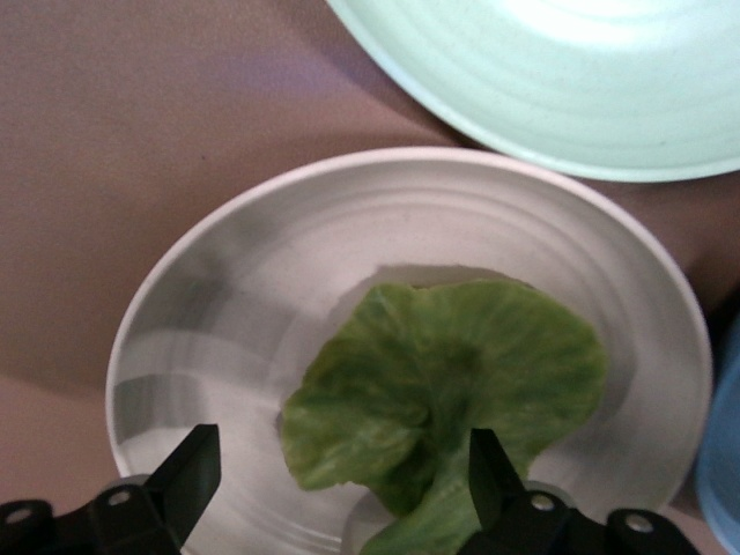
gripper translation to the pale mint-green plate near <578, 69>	0.067 meters to the right, 0.124 meters up and 0.030 meters back.
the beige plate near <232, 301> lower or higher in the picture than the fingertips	Higher.
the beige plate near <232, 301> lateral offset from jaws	0.036 meters to the left.
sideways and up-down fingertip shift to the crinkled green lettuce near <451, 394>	0.037 meters to the right and 0.024 meters up.
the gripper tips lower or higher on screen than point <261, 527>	Higher.
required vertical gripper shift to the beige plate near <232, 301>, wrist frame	0.057 meters up.
